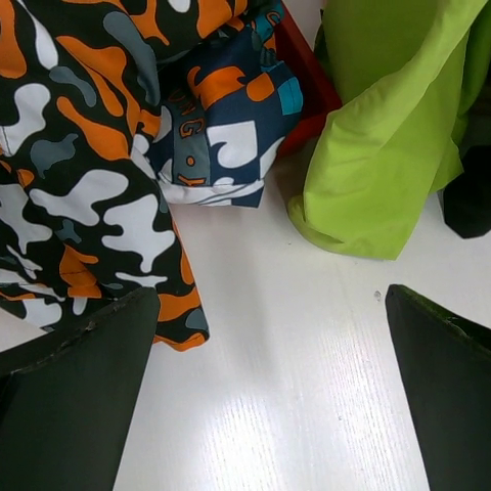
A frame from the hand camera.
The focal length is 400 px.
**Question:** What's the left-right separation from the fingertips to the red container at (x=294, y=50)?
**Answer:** 1.9 cm to the right.

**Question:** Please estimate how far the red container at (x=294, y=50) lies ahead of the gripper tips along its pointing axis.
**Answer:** 28.1 cm.

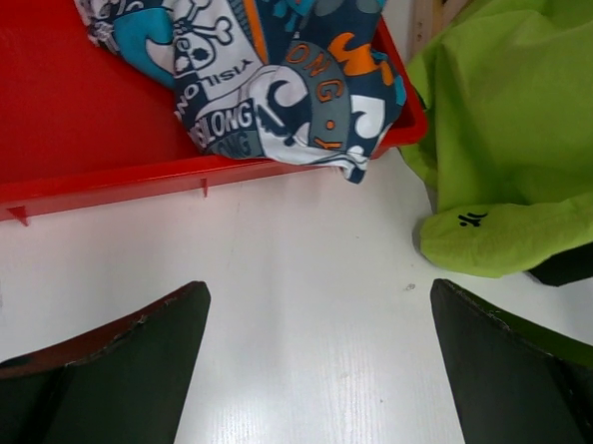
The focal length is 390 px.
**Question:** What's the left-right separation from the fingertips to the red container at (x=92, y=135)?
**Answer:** 20.2 cm to the left.

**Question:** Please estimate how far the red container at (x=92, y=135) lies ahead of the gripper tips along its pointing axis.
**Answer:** 22.3 cm.

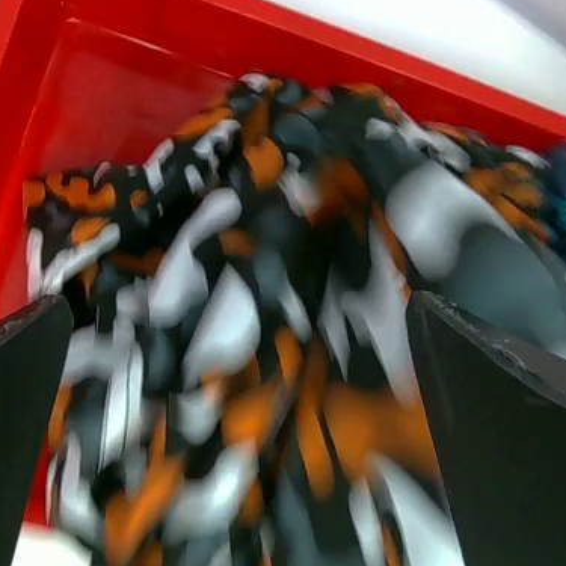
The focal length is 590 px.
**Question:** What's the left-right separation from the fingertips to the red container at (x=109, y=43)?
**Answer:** 8.3 cm to the left.

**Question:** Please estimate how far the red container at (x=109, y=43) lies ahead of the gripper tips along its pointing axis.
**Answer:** 25.3 cm.

